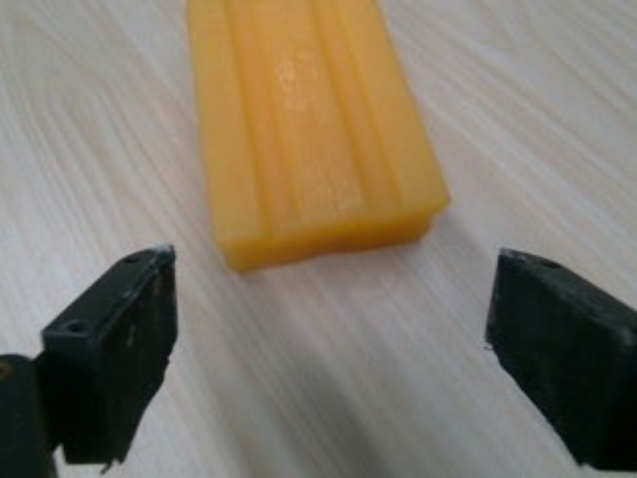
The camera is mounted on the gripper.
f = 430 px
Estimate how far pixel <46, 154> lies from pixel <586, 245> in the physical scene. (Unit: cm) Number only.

20.6

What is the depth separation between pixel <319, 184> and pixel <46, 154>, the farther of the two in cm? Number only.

3.2

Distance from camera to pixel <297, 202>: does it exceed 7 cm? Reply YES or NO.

YES.

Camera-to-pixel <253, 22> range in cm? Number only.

15.6

